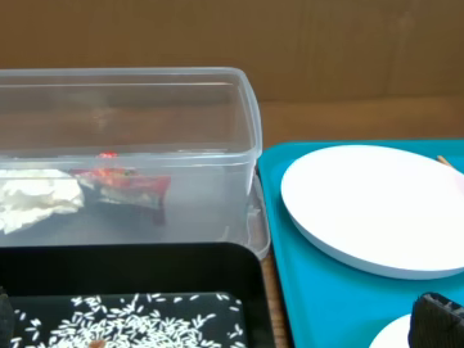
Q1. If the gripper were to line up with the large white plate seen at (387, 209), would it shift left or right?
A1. right

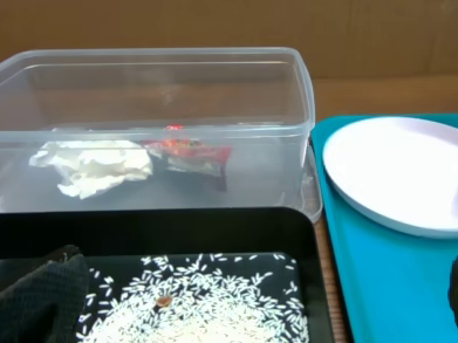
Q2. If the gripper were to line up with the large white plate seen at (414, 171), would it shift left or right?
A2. right

